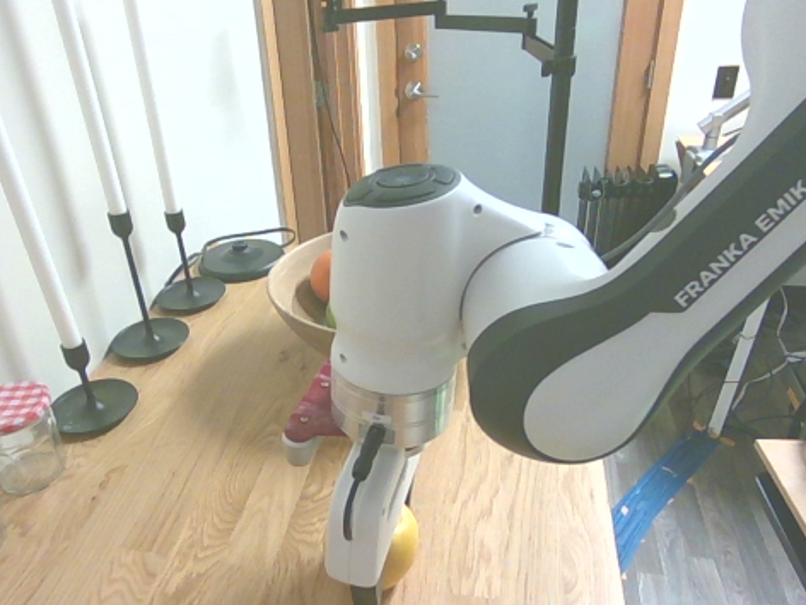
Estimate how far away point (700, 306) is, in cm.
31.4
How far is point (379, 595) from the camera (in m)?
0.51
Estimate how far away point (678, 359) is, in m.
0.32
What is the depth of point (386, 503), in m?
0.42
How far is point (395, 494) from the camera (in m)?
0.46
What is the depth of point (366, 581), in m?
0.43
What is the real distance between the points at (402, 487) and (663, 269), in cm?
24.9
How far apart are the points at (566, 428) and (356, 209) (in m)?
0.17
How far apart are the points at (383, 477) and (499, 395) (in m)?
0.12
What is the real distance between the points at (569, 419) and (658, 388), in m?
0.05
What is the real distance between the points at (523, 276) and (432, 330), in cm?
6.7
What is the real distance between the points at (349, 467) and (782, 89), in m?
0.31
